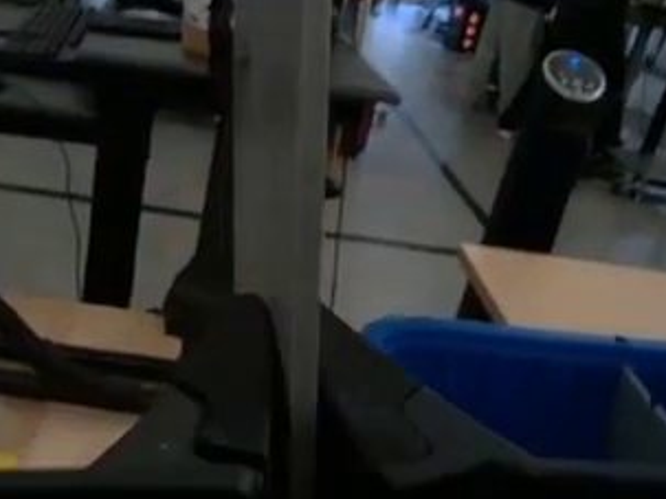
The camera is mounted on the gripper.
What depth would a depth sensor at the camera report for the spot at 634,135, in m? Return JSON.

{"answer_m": 4.48}

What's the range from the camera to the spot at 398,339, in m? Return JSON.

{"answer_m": 0.54}

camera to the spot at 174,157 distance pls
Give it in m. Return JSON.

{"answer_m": 3.32}

